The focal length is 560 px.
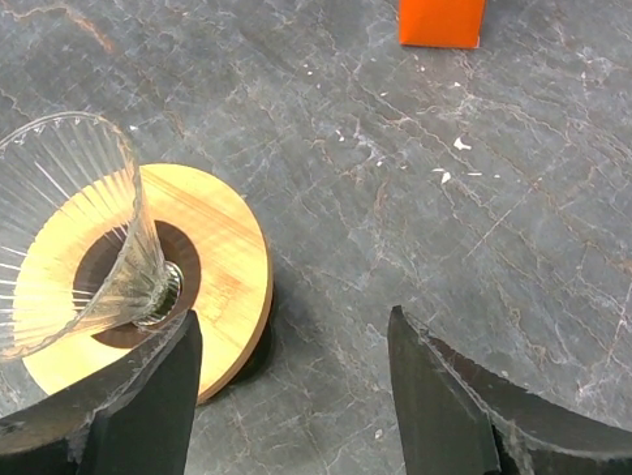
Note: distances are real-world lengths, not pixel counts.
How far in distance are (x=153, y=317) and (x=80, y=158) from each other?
0.242 feet

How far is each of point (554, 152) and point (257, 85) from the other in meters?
0.20

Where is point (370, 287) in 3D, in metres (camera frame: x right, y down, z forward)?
(0.032, 0.030, 0.330)

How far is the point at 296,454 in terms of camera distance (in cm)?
29.8

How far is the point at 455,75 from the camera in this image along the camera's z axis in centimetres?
38.1

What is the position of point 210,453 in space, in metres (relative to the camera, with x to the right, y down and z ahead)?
(-0.058, 0.119, 0.305)

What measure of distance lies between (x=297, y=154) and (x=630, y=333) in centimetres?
22.0

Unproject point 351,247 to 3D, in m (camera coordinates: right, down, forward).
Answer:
(0.021, 0.006, 0.342)

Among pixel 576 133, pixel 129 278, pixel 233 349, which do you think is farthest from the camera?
pixel 576 133

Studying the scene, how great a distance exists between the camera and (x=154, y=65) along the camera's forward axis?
0.42m

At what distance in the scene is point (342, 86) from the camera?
1.283 feet

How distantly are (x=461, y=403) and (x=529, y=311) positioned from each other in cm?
24.6

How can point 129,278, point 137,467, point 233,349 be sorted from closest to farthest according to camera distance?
point 137,467 → point 129,278 → point 233,349

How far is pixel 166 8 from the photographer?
1.470 ft

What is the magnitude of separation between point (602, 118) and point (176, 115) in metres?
0.28

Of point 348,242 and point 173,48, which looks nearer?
point 348,242

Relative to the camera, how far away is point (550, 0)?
39.5 centimetres

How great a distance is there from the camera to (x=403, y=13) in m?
0.37

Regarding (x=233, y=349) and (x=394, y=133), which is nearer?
(x=233, y=349)

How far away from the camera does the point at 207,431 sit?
310 millimetres

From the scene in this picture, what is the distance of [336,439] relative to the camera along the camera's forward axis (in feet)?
0.98

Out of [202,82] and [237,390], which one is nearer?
[237,390]

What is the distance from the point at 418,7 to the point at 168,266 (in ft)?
0.75
